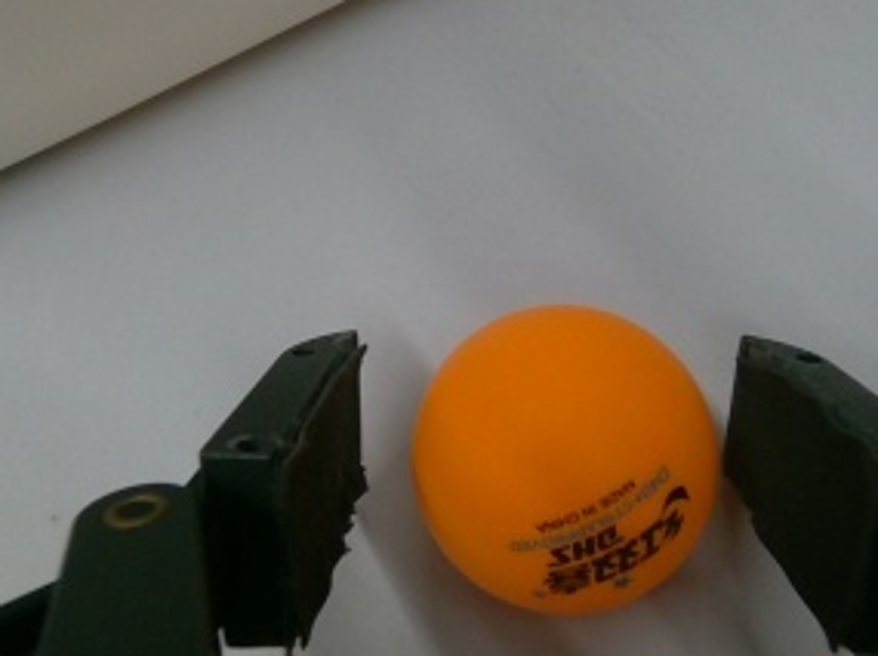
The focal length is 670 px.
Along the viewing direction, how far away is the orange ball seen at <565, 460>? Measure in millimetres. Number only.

73

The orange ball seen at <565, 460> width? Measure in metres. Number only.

0.037

